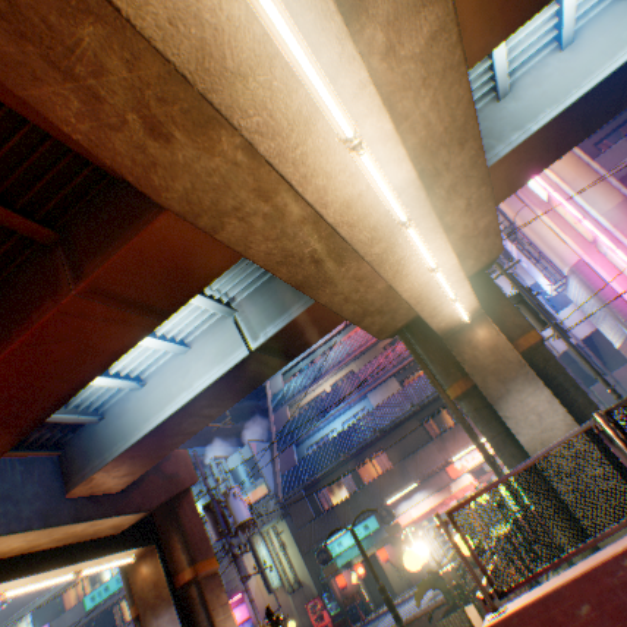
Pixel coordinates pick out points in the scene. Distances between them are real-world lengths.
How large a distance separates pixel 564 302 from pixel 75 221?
31739 mm

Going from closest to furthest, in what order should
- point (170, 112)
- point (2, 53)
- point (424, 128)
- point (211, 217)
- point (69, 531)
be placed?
point (2, 53)
point (170, 112)
point (211, 217)
point (424, 128)
point (69, 531)

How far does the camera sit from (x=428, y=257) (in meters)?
9.25

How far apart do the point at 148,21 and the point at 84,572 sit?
662 inches

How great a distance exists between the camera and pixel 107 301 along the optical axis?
8168mm

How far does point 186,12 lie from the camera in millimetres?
3659

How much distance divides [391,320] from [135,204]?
7828mm

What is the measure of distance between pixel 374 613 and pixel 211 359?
1955 centimetres

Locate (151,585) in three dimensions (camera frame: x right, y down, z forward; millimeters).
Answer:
(-5677, 9477, 17117)

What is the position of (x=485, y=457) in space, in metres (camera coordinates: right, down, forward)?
(5.10, 4.22, 14.10)

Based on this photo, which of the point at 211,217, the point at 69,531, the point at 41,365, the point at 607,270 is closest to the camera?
the point at 211,217

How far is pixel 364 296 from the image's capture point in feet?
36.3

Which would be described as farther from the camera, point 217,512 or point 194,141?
point 217,512

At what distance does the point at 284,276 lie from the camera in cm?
868

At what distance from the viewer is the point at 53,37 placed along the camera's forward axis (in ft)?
14.2

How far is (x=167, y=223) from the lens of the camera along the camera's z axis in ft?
24.2

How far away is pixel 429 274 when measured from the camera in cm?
1032

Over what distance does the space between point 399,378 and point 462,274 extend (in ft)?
66.9

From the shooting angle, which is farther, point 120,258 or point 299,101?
point 120,258

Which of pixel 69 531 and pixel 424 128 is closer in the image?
pixel 424 128

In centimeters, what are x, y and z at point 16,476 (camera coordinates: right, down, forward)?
(-799, 435, 1299)

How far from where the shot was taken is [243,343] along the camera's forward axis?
495 inches

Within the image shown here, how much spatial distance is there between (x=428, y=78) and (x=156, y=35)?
4.10 m
